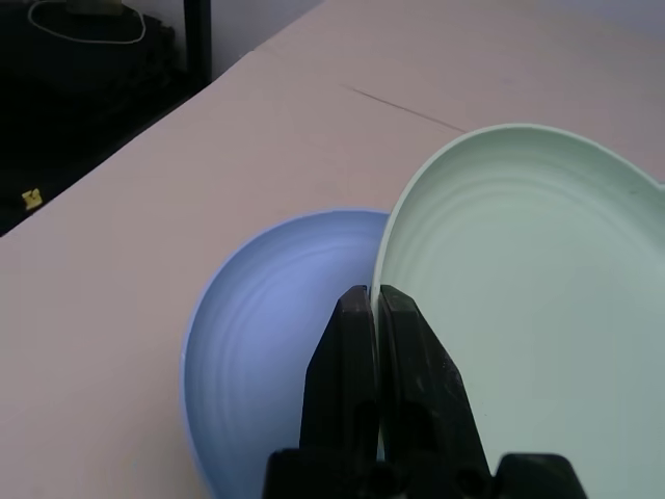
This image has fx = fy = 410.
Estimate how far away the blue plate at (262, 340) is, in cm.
20.5
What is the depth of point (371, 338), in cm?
9.2
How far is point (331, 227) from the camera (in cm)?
24.3
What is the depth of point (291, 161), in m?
0.31
